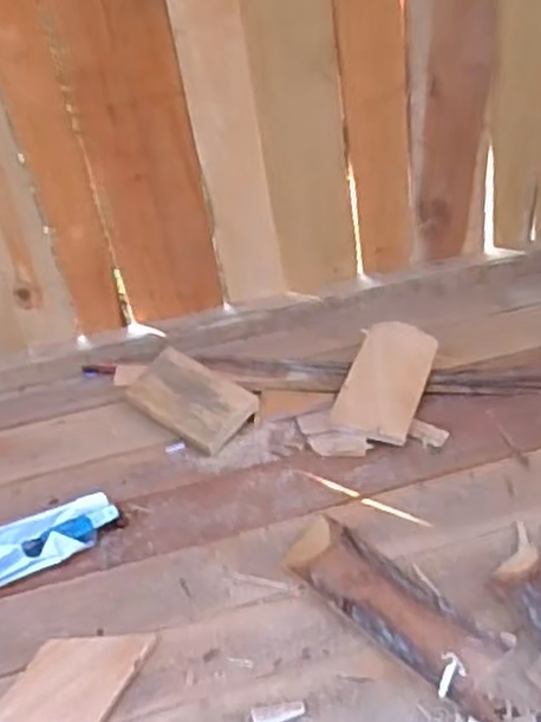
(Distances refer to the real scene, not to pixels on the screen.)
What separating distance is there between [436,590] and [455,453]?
0.23m

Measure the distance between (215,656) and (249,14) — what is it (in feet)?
2.49

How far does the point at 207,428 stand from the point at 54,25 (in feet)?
1.64

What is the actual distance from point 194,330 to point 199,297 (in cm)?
8.1

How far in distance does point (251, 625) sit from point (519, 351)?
23.48 inches

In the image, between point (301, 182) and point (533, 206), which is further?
point (533, 206)

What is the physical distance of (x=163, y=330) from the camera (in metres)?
1.22

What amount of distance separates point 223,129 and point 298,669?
0.69 meters

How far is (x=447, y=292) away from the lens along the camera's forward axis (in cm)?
127.3

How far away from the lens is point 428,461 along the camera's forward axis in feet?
3.32

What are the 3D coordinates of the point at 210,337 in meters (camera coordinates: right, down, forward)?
(-0.086, -0.033, 1.236)

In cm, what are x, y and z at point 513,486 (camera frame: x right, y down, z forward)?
(28.2, 14.5, 97.6)

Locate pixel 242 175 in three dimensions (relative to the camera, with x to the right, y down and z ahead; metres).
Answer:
(-0.037, -0.250, 1.176)

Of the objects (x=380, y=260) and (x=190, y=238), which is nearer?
(x=190, y=238)

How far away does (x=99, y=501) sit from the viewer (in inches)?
37.79

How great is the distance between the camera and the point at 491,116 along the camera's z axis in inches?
50.30

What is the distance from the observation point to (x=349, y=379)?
109.5cm

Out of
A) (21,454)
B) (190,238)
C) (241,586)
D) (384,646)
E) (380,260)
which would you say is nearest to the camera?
(384,646)

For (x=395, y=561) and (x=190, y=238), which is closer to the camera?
(x=395, y=561)

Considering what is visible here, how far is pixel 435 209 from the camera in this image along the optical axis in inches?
51.59

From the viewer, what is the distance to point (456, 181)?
1296 mm

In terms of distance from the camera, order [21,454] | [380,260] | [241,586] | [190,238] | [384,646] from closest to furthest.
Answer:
1. [384,646]
2. [241,586]
3. [21,454]
4. [190,238]
5. [380,260]

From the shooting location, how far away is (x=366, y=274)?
132.8 cm
